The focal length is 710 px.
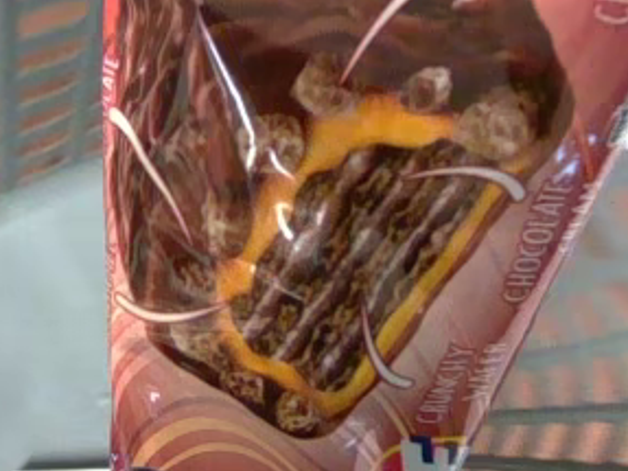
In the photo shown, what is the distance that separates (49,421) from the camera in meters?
0.333

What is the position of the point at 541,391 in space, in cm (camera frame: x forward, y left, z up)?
(36.0, -11.2, -7.8)

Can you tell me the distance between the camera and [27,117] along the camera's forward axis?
29.8 centimetres

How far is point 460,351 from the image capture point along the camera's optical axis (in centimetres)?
6.6

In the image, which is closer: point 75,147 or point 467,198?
point 467,198

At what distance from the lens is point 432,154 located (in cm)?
6.0

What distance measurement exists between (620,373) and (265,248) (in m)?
0.305

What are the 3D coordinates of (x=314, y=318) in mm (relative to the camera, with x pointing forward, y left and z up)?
(63, 0, -7)

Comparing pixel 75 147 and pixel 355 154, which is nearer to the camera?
pixel 355 154

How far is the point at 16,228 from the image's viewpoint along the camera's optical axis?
35.7 centimetres

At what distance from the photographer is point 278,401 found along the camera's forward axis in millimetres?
65

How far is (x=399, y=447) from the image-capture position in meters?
0.068

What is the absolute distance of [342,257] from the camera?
0.202ft

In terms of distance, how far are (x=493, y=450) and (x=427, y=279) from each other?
1.079 feet

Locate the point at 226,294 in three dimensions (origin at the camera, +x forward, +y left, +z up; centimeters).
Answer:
(6.3, 0.8, -0.5)

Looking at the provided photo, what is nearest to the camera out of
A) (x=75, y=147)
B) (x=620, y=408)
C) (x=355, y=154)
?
(x=355, y=154)

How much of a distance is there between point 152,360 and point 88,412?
0.991ft

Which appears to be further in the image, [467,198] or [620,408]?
[620,408]

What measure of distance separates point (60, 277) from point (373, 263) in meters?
0.327

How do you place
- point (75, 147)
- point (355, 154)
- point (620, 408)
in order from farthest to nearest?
point (75, 147) > point (620, 408) > point (355, 154)

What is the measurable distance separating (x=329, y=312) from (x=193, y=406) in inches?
0.63

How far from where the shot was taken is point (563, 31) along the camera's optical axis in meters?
0.058
